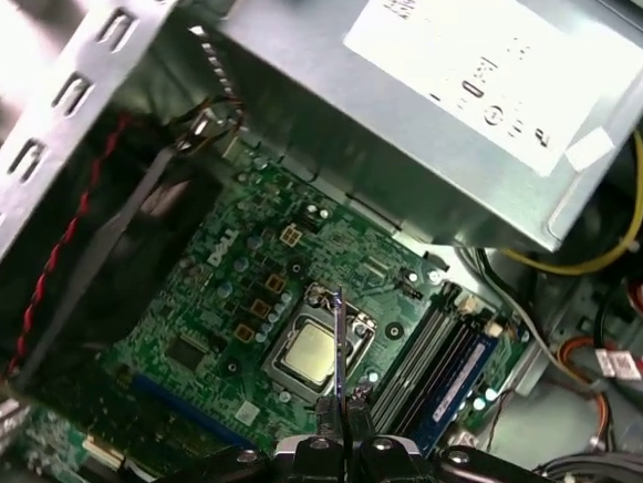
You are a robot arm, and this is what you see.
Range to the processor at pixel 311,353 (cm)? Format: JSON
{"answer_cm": 27.4}
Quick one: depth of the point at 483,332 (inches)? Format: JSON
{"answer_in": 10.6}
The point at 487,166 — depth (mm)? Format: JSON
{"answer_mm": 141}
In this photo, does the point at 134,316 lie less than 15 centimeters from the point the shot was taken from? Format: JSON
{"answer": false}
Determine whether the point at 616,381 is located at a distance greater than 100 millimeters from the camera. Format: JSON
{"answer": true}
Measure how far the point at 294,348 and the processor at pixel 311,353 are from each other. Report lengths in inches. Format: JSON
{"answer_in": 0.4}
